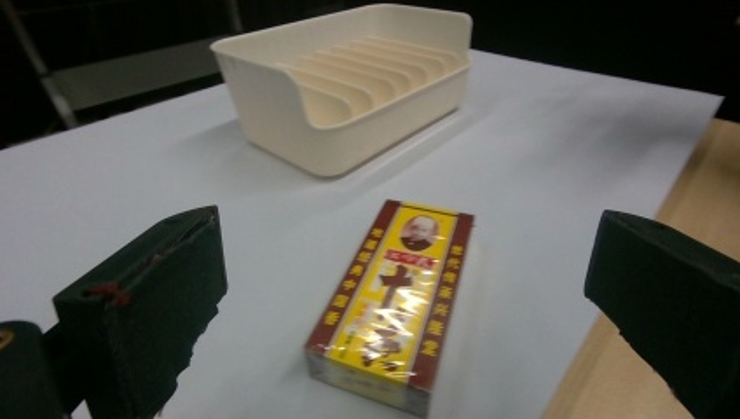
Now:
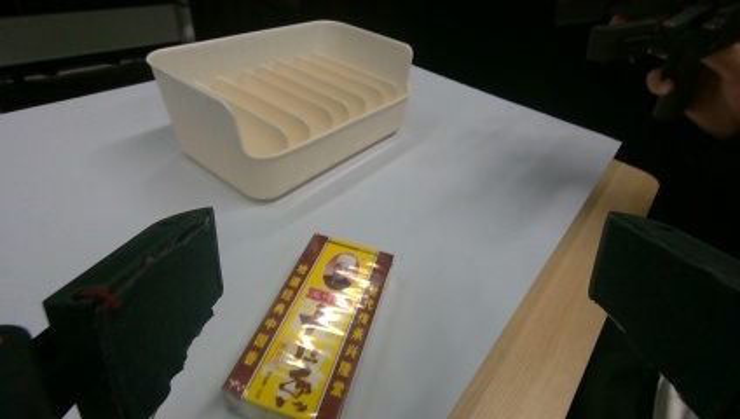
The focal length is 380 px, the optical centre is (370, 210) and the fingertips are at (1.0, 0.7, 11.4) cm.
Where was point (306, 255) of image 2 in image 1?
[379, 220]
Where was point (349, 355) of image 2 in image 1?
[439, 313]
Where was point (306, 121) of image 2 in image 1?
[368, 92]
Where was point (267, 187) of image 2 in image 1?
[333, 162]
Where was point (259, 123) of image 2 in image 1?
[321, 96]
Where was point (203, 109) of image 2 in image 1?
[266, 85]
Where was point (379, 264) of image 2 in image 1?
[460, 225]
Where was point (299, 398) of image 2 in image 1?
[388, 358]
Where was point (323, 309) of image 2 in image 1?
[404, 269]
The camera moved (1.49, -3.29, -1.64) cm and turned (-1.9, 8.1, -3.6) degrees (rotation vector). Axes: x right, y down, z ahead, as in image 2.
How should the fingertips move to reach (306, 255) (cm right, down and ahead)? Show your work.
Match in image 1: (379, 220)
Lens distortion: small
Corrected for the turn = (379, 220) rotated by (1.9, -8.1, 3.6) degrees = (325, 206)
Shift in y = 206 - 255 = -49 px
Pixels from centre = 206 - 210 = -4 px
Depth = (focal length * move down - pixels from centre * move ahead) / shift = (380 * (-3.29) - (-4) * (-1.64)) / (-49) = (-1250.2 - 6.56) / (-49) = -1256.76 / (-49) = 25.6 cm
Right of the camera = (x - centre x) * depth / focal length = (306 - 370) * 25.6 / 380 = -4.3 cm
Down from the camera = (y - centre y) * depth / focal length = (255 - 210) * 25.6 / 380 = 3.0 cm
Offset = (right, down, depth) - fingertips = (-4.3, 3.0, 25.6) - (1.0, 0.7, 11.4) = (-5.3, 2.3, 14.2) cm
If I closed now, would that point be between the fingertips? no
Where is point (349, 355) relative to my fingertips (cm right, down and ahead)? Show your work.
Match in image 1: (439, 313)
Lens distortion: small
Corrected for the turn = (439, 313) rotated by (1.9, -8.1, 3.6) degrees = (378, 301)
Shift in y = 301 - 355 = -54 px
Pixels from centre = 301 - 210 = 91 px
Depth = (focal length * move down - pixels from centre * move ahead) / shift = (380 * (-3.29) - 91 * (-1.64)) / (-54) = (-1250.2 - (-149.24)) / (-54) = -1100.96 / (-54) = 20.4 cm
Right of the camera = (x - centre x) * depth / focal length = (349 - 370) * 20.4 / 380 = -1.1 cm
Down from the camera = (y - centre y) * depth / focal length = (355 - 210) * 20.4 / 380 = 7.8 cm
Offset = (right, down, depth) - fingertips = (-1.1, 7.8, 20.4) - (1.0, 0.7, 11.4) = (-2.1, 7.1, 9.0) cm
If I closed now, would that point be between the fingertips? no
